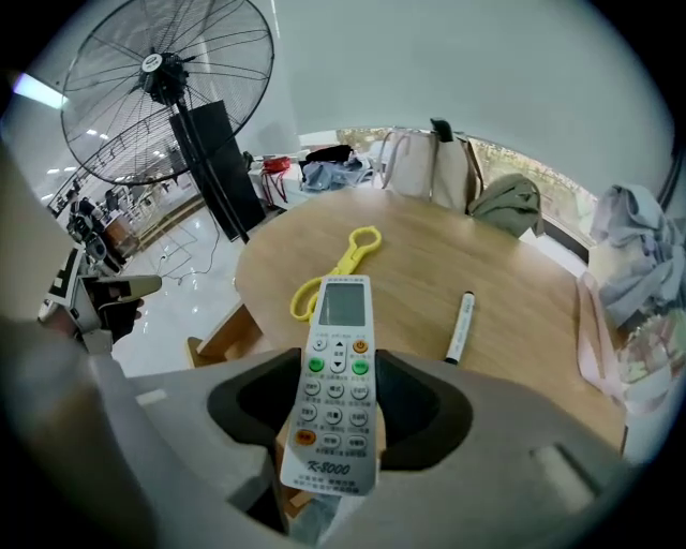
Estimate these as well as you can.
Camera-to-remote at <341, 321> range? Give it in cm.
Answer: 10.7
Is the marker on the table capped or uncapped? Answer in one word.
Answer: Capped
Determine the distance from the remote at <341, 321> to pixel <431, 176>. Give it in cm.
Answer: 47.1
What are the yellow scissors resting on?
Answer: The yellow scissors are resting on the wooden table.
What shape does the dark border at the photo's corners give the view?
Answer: A rounded, fisheye-like view
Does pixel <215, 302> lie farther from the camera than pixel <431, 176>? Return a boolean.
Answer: true
